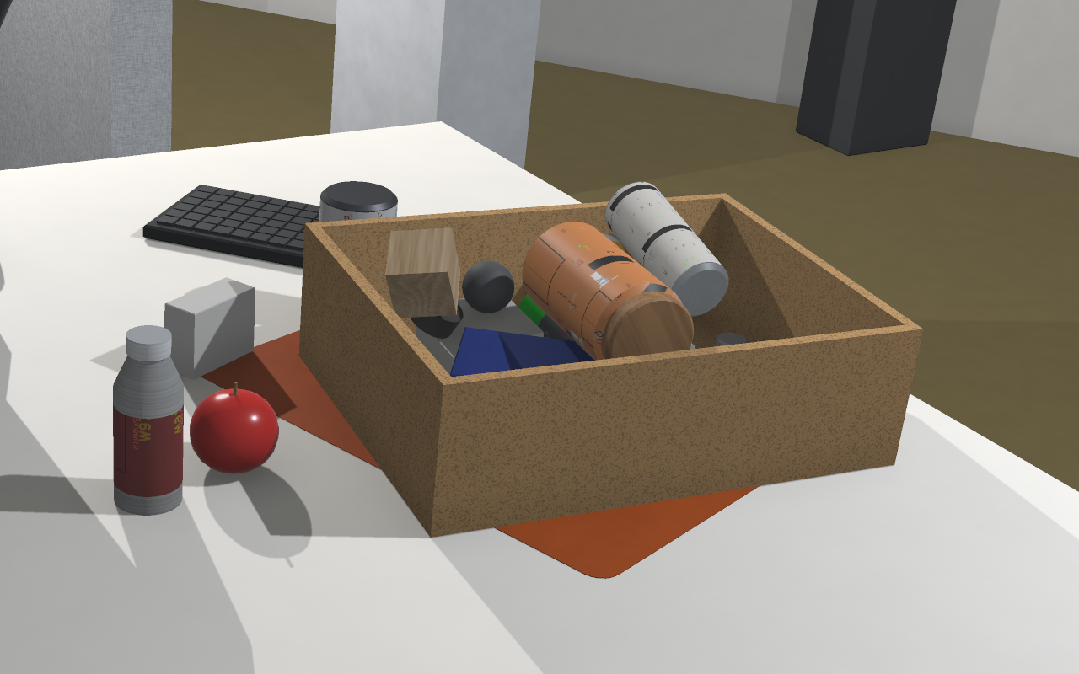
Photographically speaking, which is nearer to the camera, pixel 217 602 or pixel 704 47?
pixel 217 602

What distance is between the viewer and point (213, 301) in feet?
4.550

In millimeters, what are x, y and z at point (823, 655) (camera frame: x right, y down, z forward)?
(185, 208, 1121)

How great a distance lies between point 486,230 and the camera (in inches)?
57.49

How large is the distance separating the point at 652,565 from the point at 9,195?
0.851 metres

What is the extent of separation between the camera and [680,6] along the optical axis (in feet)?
15.404

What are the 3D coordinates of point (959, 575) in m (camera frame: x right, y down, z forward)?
(0.301, 0.171, 1.228)

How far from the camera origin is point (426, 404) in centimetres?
118.7

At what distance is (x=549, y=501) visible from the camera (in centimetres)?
123.6

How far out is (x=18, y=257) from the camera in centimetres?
157.5

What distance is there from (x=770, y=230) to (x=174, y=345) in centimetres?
51.5

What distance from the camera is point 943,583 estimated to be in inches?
47.91

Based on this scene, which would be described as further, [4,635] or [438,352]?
[438,352]

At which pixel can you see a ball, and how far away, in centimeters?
(488, 286), 138.2 centimeters

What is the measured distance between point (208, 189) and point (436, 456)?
653mm

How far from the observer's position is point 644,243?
1.411 metres

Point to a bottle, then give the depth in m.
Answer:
(147, 425), 1.165 m

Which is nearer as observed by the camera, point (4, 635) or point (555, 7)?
point (4, 635)

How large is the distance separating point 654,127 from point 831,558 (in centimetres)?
325.0
